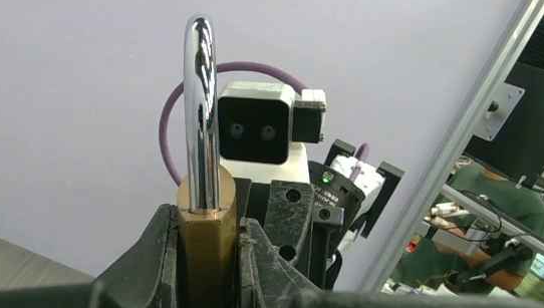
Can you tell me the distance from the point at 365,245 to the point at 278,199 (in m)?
0.662

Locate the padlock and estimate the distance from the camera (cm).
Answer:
(207, 263), 10.2 cm

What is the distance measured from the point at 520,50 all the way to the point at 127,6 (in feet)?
2.166

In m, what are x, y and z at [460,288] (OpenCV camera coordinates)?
(0.587, 0.424, 1.408)

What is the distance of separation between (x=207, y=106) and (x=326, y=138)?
69.5 cm

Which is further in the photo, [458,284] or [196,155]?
[458,284]

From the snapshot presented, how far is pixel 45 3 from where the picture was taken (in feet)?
2.263

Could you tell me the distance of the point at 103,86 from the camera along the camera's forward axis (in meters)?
0.726

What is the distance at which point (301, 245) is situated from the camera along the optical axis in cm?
20.0

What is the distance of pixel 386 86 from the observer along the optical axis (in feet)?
2.557

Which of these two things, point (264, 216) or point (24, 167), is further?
point (24, 167)

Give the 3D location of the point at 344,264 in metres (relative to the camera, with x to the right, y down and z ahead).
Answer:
(0.137, 0.212, 0.841)

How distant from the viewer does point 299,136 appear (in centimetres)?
25.4

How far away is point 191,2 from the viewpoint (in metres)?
0.716

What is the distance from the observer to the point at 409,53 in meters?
0.772

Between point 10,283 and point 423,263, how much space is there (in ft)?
4.304

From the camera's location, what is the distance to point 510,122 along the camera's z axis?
0.913 metres

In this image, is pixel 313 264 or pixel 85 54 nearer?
pixel 313 264
